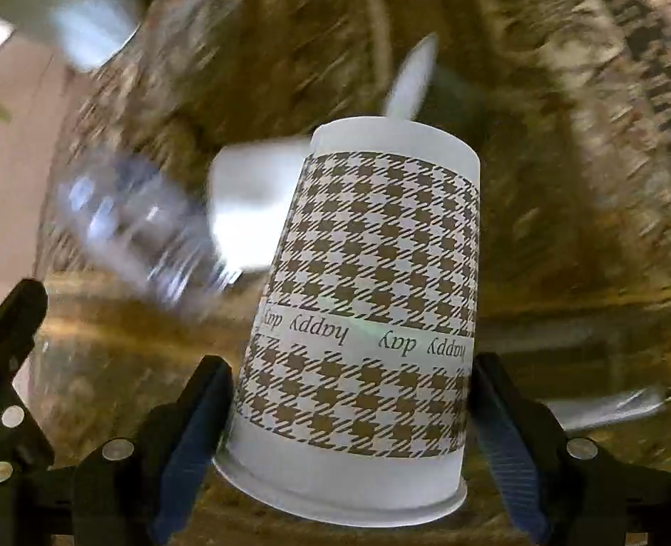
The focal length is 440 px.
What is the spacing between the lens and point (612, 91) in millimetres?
241

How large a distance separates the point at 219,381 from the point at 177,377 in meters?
0.183

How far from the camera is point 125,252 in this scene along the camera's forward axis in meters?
0.218

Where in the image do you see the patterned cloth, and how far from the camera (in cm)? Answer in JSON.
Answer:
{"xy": [592, 79], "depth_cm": 24.6}

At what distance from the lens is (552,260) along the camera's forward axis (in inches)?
9.12

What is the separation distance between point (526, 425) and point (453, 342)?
26 mm

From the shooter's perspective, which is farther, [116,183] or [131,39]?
[131,39]

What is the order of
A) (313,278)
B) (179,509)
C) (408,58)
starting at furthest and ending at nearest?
1. (408,58)
2. (313,278)
3. (179,509)

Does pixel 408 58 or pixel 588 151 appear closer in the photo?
pixel 588 151

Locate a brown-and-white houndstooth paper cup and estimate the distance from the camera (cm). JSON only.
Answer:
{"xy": [367, 322], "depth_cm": 9.2}

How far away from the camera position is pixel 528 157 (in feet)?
0.808

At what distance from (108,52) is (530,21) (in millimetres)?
371

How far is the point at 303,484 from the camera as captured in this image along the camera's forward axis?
0.280 feet

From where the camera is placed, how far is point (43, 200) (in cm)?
32.6

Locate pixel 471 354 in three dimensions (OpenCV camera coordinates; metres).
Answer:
(0.034, 0.021, 0.105)

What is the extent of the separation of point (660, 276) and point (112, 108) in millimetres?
433

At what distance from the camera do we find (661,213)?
0.220 meters

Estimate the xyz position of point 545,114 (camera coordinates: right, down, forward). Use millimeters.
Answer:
(137, -101, 249)

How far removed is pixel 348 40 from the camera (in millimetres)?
290
